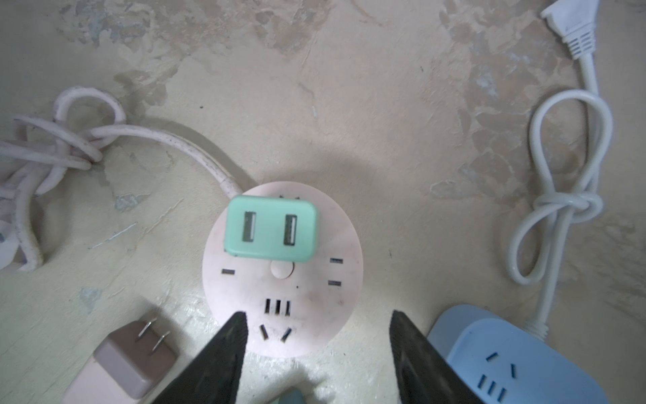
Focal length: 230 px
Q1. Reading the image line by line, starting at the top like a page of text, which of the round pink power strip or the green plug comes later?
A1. The round pink power strip.

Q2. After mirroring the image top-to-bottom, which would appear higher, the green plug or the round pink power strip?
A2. The round pink power strip.

